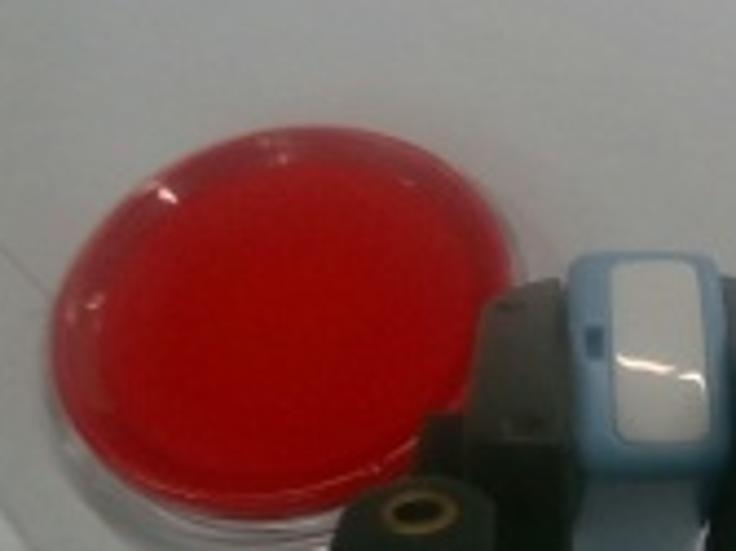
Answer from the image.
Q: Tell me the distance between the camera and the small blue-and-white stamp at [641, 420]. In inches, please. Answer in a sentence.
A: The depth is 3.3 inches.
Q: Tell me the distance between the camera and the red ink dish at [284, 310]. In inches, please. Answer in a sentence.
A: The depth is 6.5 inches.
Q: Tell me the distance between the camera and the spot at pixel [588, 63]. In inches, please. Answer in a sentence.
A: The depth is 8.1 inches.
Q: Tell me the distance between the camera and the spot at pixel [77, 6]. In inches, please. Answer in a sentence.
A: The depth is 9.5 inches.
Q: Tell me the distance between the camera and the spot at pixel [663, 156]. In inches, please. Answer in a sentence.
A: The depth is 7.4 inches.
